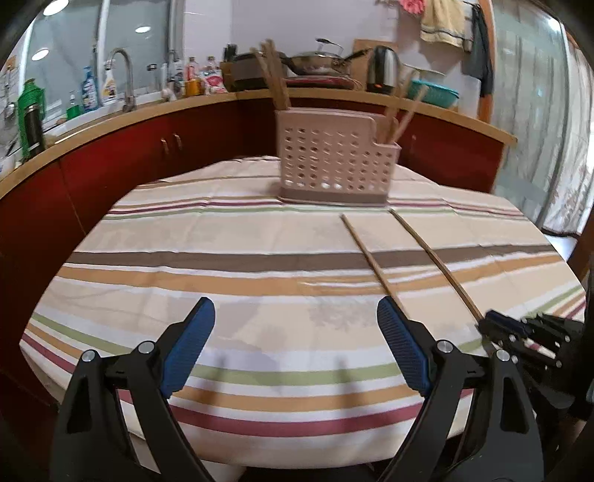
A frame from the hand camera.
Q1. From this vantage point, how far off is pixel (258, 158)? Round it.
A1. ~24 inches

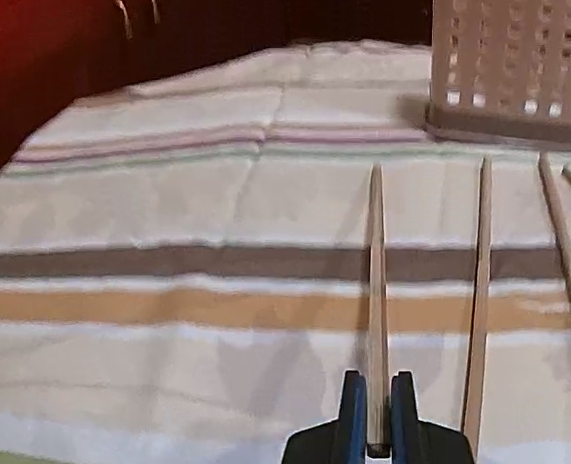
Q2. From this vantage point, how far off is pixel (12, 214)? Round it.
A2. ~14 inches

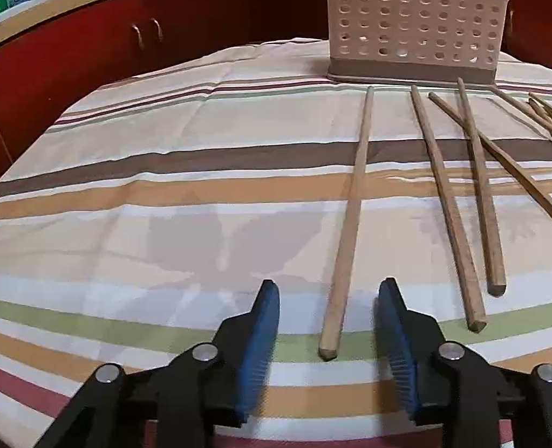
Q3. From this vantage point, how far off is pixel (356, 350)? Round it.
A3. ~4 inches

